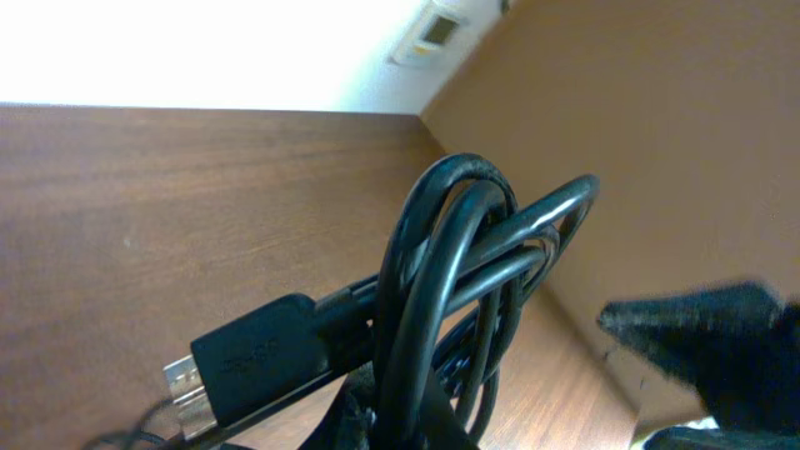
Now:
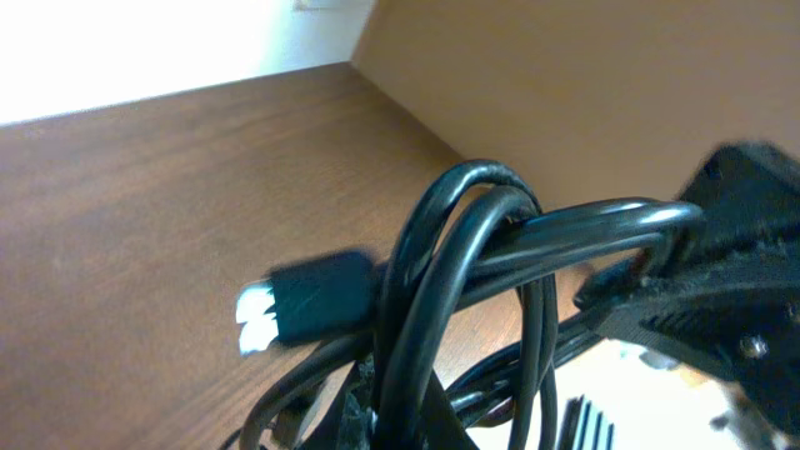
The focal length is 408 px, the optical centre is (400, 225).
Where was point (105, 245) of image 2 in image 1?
[170, 236]
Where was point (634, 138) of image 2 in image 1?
[679, 253]
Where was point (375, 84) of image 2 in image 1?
[437, 141]
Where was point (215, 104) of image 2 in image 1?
[293, 128]
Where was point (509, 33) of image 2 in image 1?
[576, 126]
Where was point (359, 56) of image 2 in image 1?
[429, 113]
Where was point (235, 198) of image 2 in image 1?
[291, 219]
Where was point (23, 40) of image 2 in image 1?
[159, 44]
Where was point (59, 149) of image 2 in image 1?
[154, 139]
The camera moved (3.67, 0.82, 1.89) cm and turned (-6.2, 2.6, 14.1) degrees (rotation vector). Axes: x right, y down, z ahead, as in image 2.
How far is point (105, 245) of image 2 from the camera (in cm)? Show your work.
Same point in image 1: (170, 236)
Lens distortion: small
Without the rotation = (170, 236) rotated by (6.2, -2.6, -14.1) degrees = (151, 251)
Parallax in x = 151 - 105 = 46 px
Pixels from centre = 151 - 400 = -249 px
Depth = (focal length * move right - pixels from centre * move ahead) / parallax = (408 * 3.67 - (-249) * 1.89) / 46 = (1497.36 - (-470.61)) / 46 = 1967.97 / 46 = 42.8 cm
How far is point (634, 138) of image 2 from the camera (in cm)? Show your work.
Same point in image 1: (679, 253)
Lens distortion: small
Without the rotation = (679, 253) rotated by (6.2, -2.6, -14.1) degrees = (648, 144)
Parallax in x = 648 - 634 = 14 px
Pixels from centre = 648 - 400 = 248 px
Depth = (focal length * move right - pixels from centre * move ahead) / parallax = (408 * 3.67 - 248 * 1.89) / 14 = (1497.36 - 468.72) / 14 = 1028.64 / 14 = 73.5 cm
